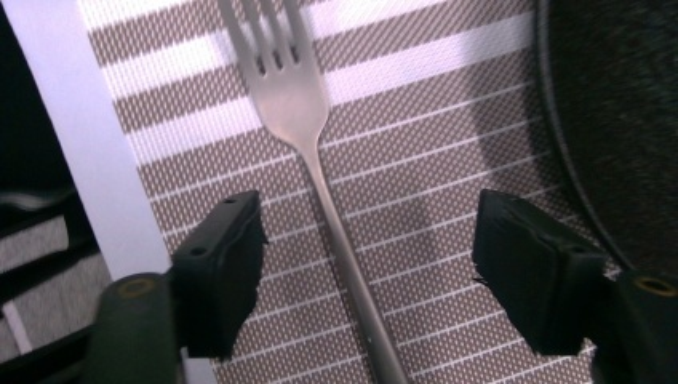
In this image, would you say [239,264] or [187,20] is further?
[187,20]

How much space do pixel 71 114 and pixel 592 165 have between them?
168 millimetres

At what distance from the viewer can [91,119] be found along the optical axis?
11.5 centimetres

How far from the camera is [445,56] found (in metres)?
0.118

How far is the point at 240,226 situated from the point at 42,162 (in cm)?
22.6

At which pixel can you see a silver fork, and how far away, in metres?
(295, 104), 0.116 metres

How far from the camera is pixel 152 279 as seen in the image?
6.5 cm

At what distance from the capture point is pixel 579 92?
0.104m

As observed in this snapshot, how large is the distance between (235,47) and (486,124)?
0.089 metres

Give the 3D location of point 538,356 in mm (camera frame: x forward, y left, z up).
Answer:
(132, -77, -63)

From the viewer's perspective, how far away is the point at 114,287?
0.063 m

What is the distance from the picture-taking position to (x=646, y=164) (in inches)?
4.38

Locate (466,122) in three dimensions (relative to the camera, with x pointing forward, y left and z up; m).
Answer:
(0.121, -0.045, 0.024)

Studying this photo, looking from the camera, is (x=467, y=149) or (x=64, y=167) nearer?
(x=467, y=149)

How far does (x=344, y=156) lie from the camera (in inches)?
4.74

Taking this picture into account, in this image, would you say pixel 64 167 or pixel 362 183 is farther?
pixel 64 167

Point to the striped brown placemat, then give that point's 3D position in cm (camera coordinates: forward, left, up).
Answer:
[432, 168], at (12.2, -3.3, 0.8)

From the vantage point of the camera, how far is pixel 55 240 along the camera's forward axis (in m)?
0.714

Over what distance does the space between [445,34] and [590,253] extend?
0.276 feet
